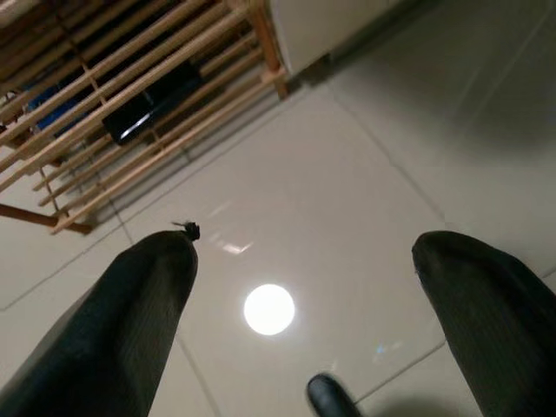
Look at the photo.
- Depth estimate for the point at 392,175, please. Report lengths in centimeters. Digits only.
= 76.0
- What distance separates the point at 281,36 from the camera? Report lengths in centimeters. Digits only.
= 61.6
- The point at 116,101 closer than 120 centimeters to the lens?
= yep
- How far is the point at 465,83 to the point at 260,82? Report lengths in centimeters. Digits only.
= 48.2
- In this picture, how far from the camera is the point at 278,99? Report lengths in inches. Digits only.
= 31.9
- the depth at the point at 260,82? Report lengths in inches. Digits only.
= 31.3
